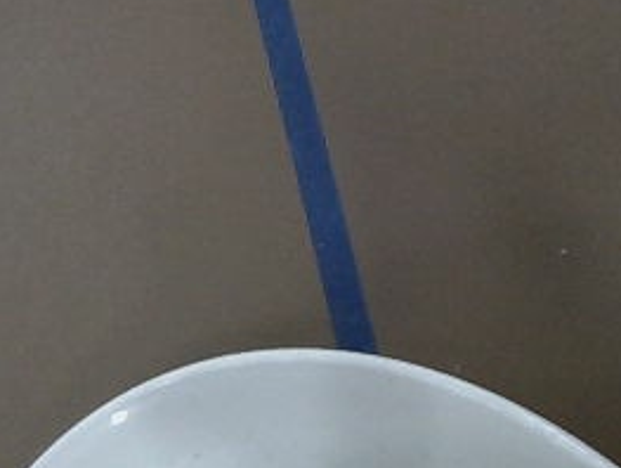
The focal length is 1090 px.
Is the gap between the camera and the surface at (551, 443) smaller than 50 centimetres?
Yes.
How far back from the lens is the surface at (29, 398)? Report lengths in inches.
Roughly 12.2 inches.
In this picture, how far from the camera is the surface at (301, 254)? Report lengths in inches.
Roughly 10.4 inches.
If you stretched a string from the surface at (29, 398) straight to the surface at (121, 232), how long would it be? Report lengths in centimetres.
Roughly 5.4 centimetres.
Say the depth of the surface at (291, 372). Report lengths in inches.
Roughly 8.5 inches.
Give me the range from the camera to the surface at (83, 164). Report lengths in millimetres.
Roughly 310 millimetres.
